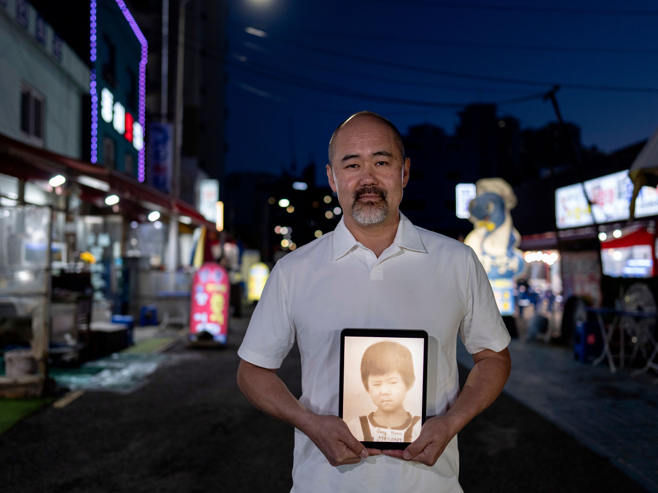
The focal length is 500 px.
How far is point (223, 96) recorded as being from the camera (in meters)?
57.6

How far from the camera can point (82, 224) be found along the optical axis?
16.1 metres

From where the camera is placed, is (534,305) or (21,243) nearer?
(21,243)

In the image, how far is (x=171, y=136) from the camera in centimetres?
1915

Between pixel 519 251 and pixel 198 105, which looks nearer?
pixel 519 251

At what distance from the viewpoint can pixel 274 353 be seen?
1768 mm

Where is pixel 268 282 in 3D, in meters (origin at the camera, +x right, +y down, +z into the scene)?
(-0.21, 0.13, 1.78)

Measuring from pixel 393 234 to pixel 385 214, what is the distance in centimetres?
13

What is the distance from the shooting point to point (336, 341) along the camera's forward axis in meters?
1.71

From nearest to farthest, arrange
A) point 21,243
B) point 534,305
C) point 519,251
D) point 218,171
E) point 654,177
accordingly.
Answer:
point 654,177
point 21,243
point 519,251
point 534,305
point 218,171

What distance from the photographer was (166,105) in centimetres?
2626

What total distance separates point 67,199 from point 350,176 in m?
10.3

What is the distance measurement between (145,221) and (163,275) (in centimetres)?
239

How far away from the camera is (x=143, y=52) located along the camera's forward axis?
22980mm

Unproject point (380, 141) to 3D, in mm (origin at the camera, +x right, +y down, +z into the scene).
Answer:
(183, -370, 1764)

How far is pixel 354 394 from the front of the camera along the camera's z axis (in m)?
1.56

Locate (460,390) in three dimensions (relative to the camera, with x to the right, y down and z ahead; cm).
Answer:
(60, 66, 227)

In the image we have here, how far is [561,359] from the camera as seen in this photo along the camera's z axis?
1051 centimetres

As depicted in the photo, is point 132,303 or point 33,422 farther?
point 132,303

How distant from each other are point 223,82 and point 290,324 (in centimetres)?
5864

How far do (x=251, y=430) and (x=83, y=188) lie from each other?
789 cm

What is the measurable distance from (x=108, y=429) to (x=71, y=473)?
4.30 feet

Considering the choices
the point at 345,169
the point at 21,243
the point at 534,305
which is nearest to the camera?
the point at 345,169
